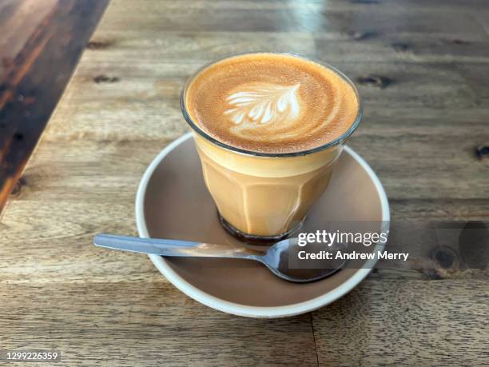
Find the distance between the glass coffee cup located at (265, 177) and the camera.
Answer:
31.4 centimeters
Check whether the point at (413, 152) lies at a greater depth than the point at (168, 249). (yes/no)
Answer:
yes
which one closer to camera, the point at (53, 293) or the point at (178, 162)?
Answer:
the point at (53, 293)
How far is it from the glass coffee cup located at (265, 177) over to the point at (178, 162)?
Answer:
8.7 centimeters
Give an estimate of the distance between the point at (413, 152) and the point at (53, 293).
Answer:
24.6 centimeters
